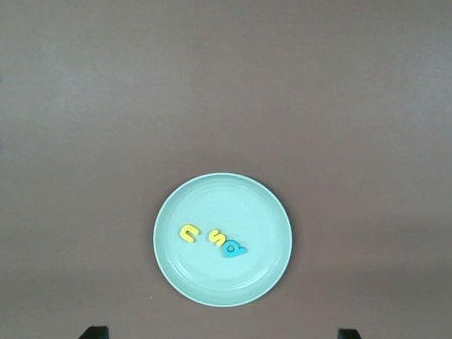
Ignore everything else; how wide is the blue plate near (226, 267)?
Looks like 19.9 cm.
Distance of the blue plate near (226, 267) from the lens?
It's about 58.1 cm away.
